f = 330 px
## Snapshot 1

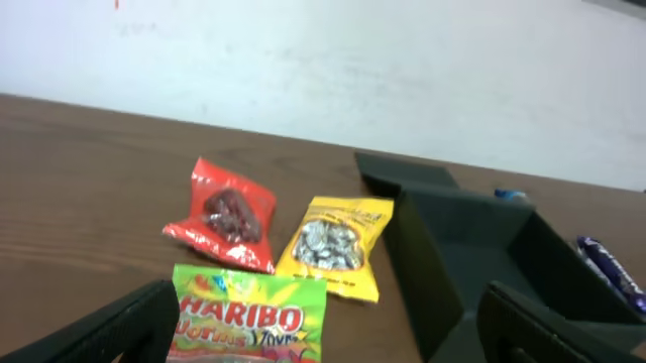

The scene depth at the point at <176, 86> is 581 millimeters.
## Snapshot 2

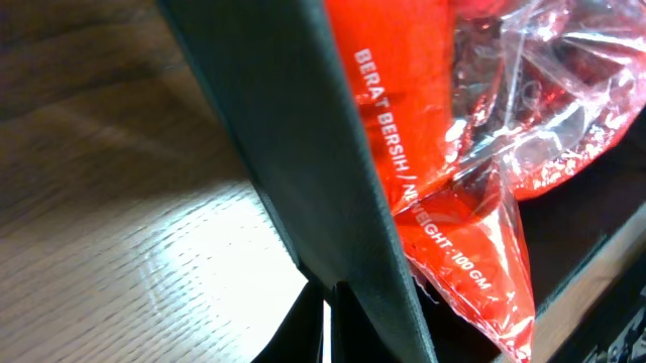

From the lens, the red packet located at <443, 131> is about 89 millimeters away.
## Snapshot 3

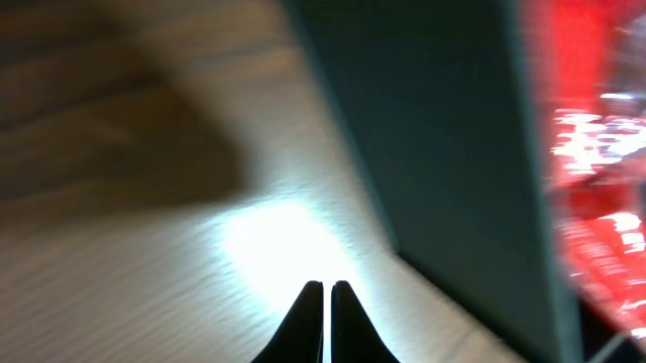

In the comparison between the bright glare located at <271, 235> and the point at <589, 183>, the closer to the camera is the bright glare located at <271, 235>.
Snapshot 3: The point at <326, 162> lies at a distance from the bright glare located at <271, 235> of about 35 millimeters.
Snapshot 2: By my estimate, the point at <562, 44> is 103 millimeters from the camera.
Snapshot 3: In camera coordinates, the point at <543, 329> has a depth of 81 millimeters.
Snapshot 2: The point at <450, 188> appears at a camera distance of 96 millimeters.
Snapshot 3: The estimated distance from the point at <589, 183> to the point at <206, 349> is 205 millimeters.
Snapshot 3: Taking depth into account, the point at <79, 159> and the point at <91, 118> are 13 millimeters apart.
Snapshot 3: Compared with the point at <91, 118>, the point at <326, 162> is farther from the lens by 36 millimeters.
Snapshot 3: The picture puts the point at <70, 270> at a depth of 101 millimeters.
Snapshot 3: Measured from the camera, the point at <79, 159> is 93 millimeters away.
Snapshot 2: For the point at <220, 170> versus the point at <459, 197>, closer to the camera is the point at <459, 197>.
